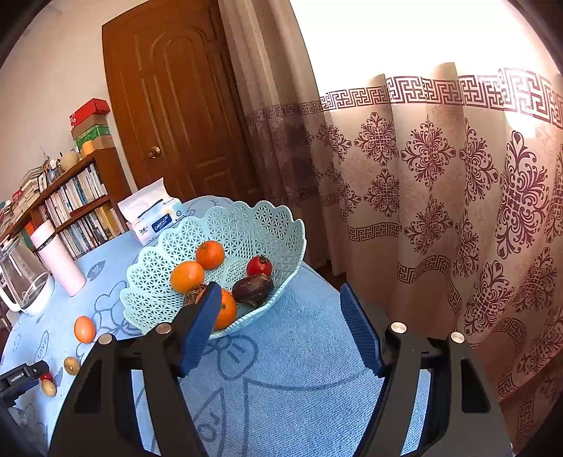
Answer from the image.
- the spot at pixel (322, 94) depth estimate: 570 mm.
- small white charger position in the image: No small white charger in this image.
